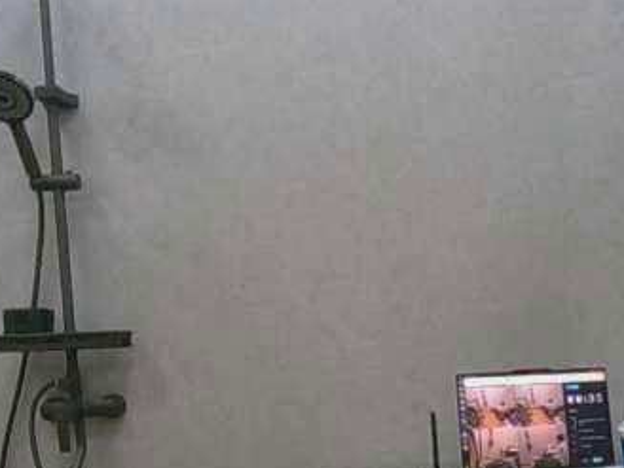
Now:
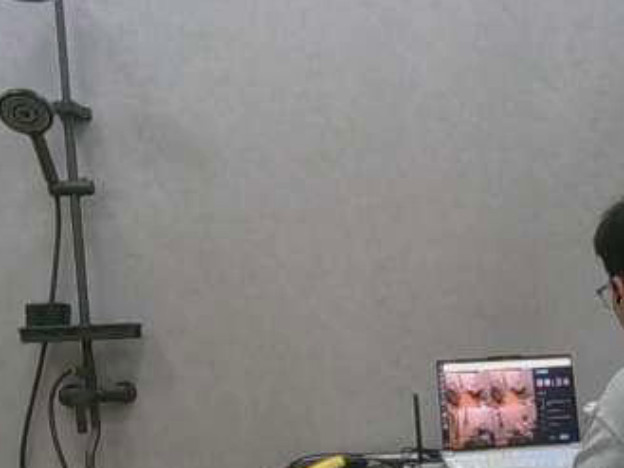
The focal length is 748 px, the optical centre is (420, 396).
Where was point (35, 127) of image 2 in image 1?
[13, 114]
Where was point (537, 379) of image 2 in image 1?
[568, 395]
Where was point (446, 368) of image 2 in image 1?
[467, 382]
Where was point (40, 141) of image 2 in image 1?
[20, 129]
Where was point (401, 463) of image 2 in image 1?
out of view
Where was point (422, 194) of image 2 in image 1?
[440, 190]
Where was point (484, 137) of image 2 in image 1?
[509, 127]
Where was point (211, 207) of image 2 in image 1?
[208, 204]
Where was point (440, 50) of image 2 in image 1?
[462, 31]
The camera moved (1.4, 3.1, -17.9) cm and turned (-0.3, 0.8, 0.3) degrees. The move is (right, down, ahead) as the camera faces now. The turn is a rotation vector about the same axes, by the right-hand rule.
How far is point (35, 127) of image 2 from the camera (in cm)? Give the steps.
Match in image 1: (13, 114)
Lens distortion: too large to triangulate
Depth by eye ~ 169.5 cm
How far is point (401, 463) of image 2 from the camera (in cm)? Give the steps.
Match in image 1: out of view, so can't triangulate
Depth by eye ~ 175.2 cm
